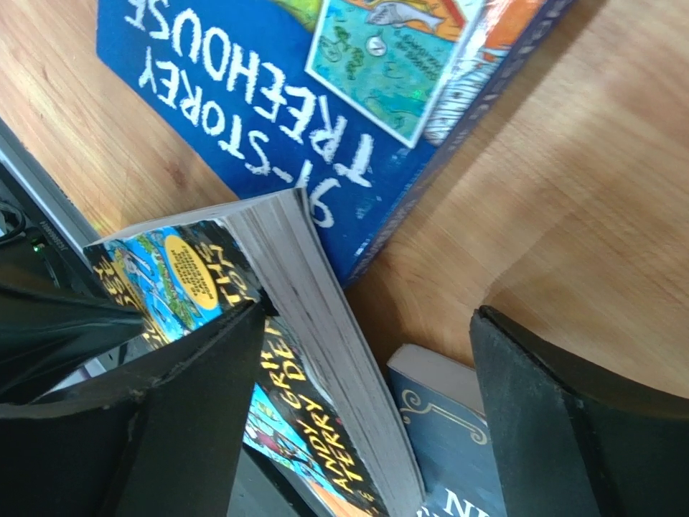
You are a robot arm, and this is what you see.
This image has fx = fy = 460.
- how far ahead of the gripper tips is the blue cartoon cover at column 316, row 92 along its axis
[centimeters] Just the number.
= 3.2
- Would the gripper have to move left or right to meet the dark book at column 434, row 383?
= right
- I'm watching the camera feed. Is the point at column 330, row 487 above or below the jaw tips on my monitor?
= below
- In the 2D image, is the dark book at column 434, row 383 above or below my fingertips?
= below
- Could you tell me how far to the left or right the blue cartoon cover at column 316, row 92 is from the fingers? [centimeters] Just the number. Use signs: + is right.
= -1.4
